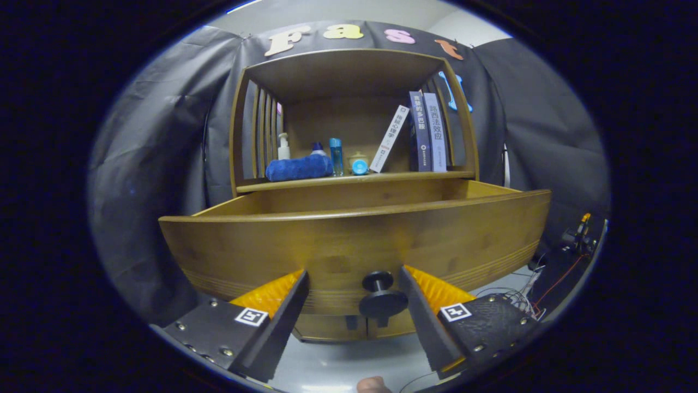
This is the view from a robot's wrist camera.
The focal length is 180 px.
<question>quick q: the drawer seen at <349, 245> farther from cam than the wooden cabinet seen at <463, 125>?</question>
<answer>Nope</answer>
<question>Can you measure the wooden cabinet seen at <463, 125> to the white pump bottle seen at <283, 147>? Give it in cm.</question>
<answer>55 centimetres</answer>
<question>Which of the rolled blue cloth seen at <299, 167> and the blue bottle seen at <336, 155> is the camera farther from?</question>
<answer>The blue bottle</answer>
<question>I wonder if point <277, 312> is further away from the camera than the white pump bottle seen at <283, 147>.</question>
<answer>Nope</answer>
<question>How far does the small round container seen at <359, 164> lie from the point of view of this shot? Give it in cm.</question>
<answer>36 centimetres</answer>
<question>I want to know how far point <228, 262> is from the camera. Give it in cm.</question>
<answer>14 centimetres</answer>
